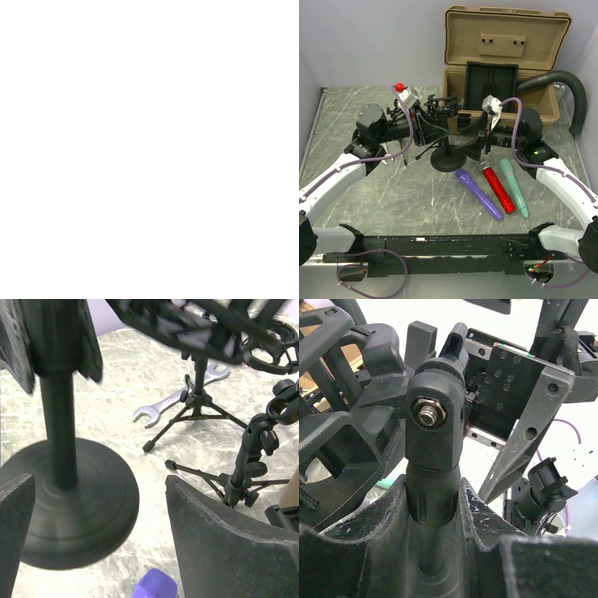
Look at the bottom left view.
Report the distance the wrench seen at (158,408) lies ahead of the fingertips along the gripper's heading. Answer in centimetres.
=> 31.9 cm
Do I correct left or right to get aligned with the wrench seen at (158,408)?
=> right
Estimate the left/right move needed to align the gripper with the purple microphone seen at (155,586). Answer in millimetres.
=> 60 mm to the right
